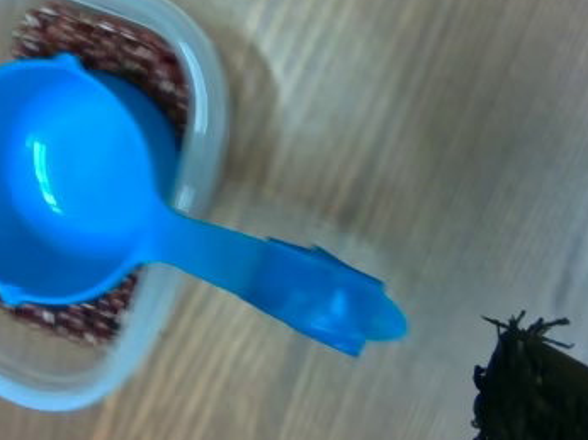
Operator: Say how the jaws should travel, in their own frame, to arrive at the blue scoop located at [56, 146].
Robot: Left 2.8 inches, down 0.9 inches, forward 5.6 inches.
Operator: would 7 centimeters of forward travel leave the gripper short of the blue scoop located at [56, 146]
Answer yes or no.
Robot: Yes.
